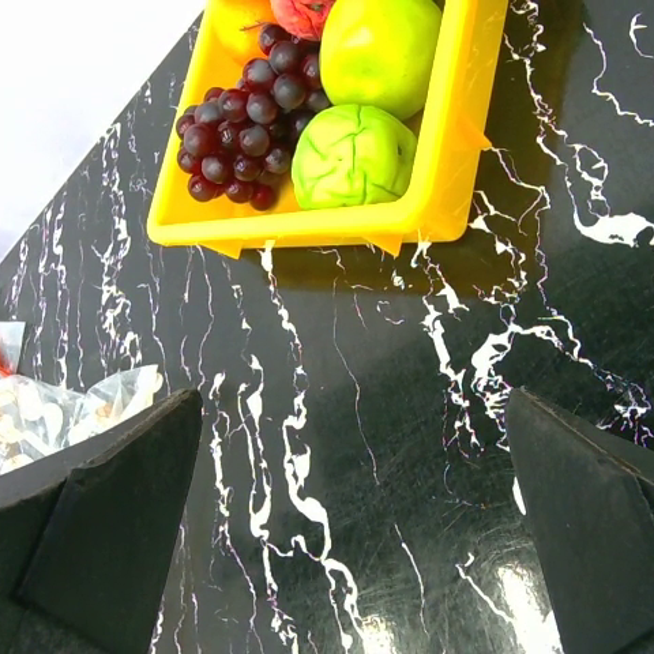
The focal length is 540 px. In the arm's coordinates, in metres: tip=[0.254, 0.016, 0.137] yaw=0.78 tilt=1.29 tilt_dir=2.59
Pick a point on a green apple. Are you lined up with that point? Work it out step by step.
Green apple: at (378, 47)
Spot straight below the gripper: (531, 445)
Error right in the picture ≈ -0.031 m
Error up in the picture ≈ 0.201 m
Picture right, in the arm's axes = (cos(yaw), sin(yaw)) = (cos(0.78), sin(0.78)) = (0.711, 0.703)
Picture up, in the arm's axes = (-sin(yaw), cos(yaw)) = (-0.703, 0.711)
Move = error right × picture right + error up × picture up = -0.031 × (0.711, 0.703) + 0.201 × (-0.703, 0.711) = (-0.163, 0.121) m
Target = tip + move = (0.254, 0.016) + (-0.163, 0.121) = (0.091, 0.137) m
Distance to move = √((-0.163)² + 0.121²) = 0.203 m
Lined up (within 0.02 m)? 0.203 ≥ 0.02, so no
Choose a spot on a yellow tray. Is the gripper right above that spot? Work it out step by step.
Yellow tray: at (429, 211)
Spot straight below the gripper: (531, 445)
Error right in the picture ≈ -0.011 m
Error up in the picture ≈ 0.098 m
Picture right, in the arm's axes = (cos(yaw), sin(yaw)) = (cos(0.78), sin(0.78)) = (0.711, 0.703)
Picture up, in the arm's axes = (-sin(yaw), cos(yaw)) = (-0.703, 0.711)
Move = error right × picture right + error up × picture up = -0.011 × (0.711, 0.703) + 0.098 × (-0.703, 0.711) = (-0.077, 0.062) m
Target = tip + move = (0.254, 0.016) + (-0.077, 0.062) = (0.177, 0.078) m
Distance to move = √((-0.077)² + 0.062²) = 0.099 m
Lined up (within 0.02 m)? 0.099 ≥ 0.02, so no
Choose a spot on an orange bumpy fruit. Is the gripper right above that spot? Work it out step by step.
Orange bumpy fruit: at (236, 19)
Spot straight below the gripper: (531, 445)
Error right in the picture ≈ -0.144 m
Error up in the picture ≈ 0.298 m
Picture right, in the arm's axes = (cos(yaw), sin(yaw)) = (cos(0.78), sin(0.78)) = (0.711, 0.703)
Picture up, in the arm's axes = (-sin(yaw), cos(yaw)) = (-0.703, 0.711)
Move = error right × picture right + error up × picture up = -0.144 × (0.711, 0.703) + 0.298 × (-0.703, 0.711) = (-0.312, 0.111) m
Target = tip + move = (0.254, 0.016) + (-0.312, 0.111) = (-0.058, 0.127) m
Distance to move = √((-0.312)² + 0.111²) = 0.331 m
Lined up (within 0.02 m)? 0.331 ≥ 0.02, so no
